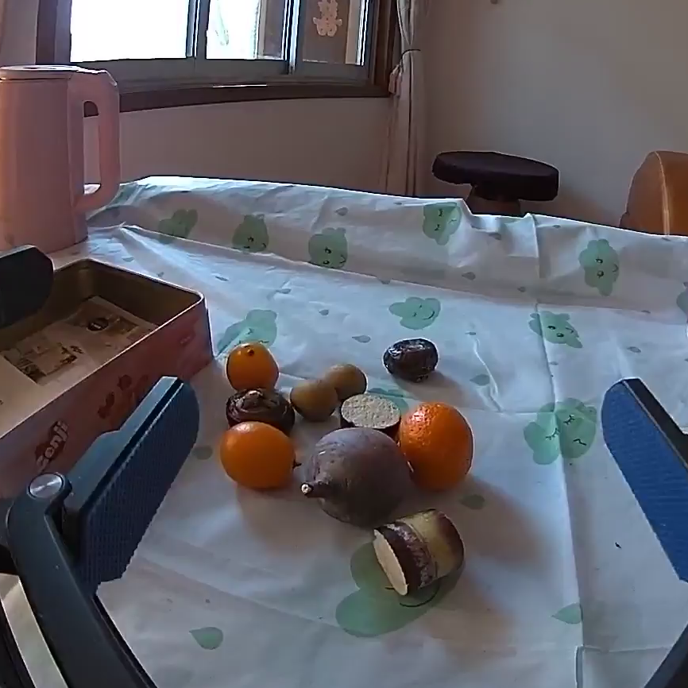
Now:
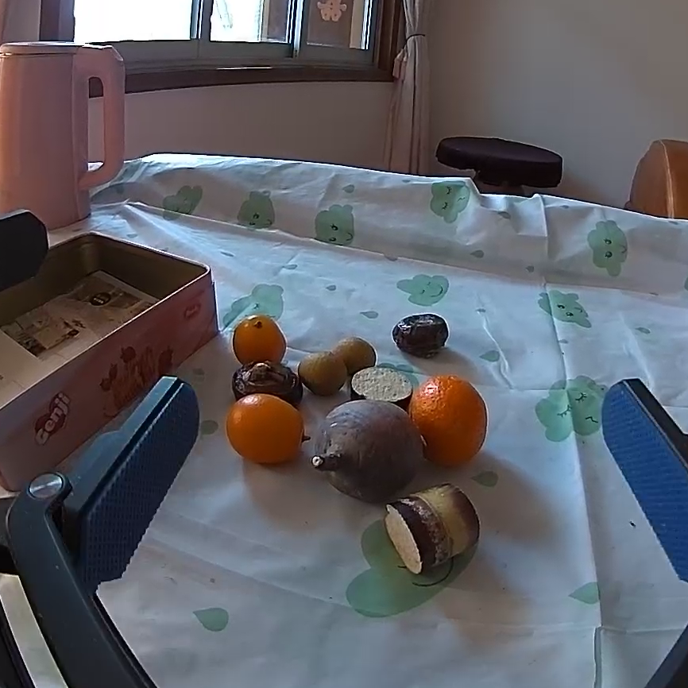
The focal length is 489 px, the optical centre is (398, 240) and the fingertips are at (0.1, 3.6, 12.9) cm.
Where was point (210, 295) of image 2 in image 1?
[204, 323]
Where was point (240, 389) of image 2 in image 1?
[233, 416]
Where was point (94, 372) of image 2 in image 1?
[92, 400]
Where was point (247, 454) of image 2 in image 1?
[240, 479]
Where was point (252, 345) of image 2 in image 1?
[245, 372]
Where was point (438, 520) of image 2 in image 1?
[423, 544]
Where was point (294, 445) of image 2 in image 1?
[285, 471]
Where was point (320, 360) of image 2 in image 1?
[311, 387]
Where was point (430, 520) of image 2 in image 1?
[415, 545]
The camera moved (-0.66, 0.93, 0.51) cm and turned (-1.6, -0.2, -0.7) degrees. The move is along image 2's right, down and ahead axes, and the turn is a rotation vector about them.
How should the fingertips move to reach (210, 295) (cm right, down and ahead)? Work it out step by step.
In image 1: (204, 323)
Lens distortion: too large to triangulate
Estimated depth ≈ 31.3 cm
Right of the camera ≈ -12.8 cm
Down from the camera ≈ 3.7 cm
Offset = (right, down, depth) - fingertips = (-12.8, 3.7, 31.3) - (0.1, 3.6, 12.9) = (-12.9, 0.1, 18.4) cm
Between the fingers? no
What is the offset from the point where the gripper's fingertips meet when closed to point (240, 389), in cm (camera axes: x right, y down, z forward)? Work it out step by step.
In image 1: (233, 416)
Lens distortion: too large to triangulate
Estimated depth ≈ 25.1 cm
Right of the camera ≈ -8.7 cm
Down from the camera ≈ 8.2 cm
Offset = (right, down, depth) - fingertips = (-8.7, 8.2, 25.1) - (0.1, 3.6, 12.9) = (-8.8, 4.6, 12.2) cm
Between the fingers? no
